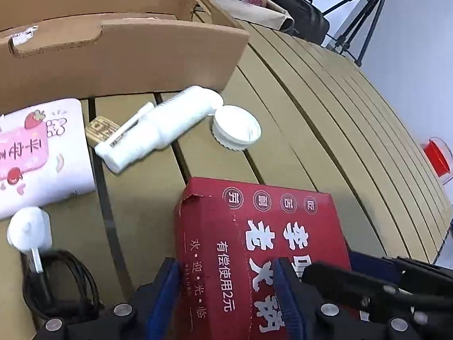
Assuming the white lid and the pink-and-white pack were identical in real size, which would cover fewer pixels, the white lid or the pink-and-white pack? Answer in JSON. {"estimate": "the white lid"}
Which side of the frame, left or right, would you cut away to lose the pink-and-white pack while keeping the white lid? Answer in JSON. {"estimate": "left"}
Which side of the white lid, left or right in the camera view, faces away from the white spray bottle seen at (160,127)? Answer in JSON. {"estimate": "right"}
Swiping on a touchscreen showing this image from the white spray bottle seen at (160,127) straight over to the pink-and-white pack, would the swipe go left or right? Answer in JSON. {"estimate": "left"}
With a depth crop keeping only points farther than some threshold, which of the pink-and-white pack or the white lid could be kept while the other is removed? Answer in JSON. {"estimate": "the white lid"}
